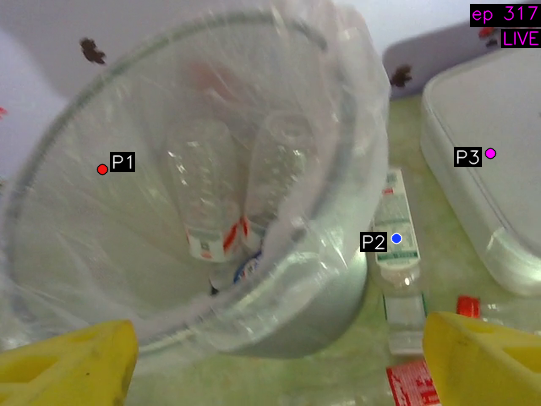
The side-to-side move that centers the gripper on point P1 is 6.4 inches left.
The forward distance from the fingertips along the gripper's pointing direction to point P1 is 8.8 inches.
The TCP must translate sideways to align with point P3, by 8.5 inches right.
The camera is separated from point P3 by 12.9 inches.
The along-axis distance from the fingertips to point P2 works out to 9.1 inches.
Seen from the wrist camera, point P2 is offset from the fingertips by 5.1 inches right.
